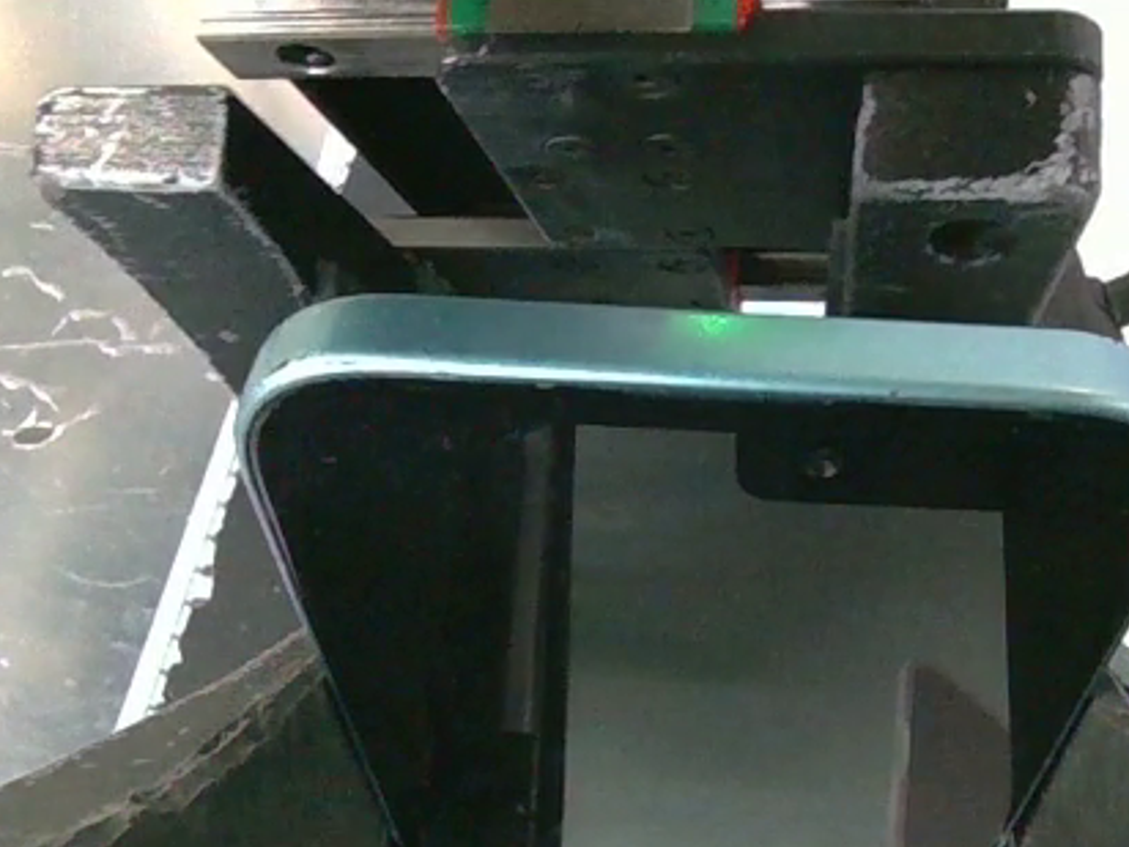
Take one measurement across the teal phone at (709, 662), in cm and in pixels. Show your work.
Actual size ≈ 6.7 cm
Opposite edges: (318, 642), (1090, 682)
Apparent size = sqrt((1090 - 318)^2 + (682 - 642)^2) = 773 px
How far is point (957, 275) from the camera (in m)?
0.11
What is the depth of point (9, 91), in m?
0.45
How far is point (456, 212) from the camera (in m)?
0.16
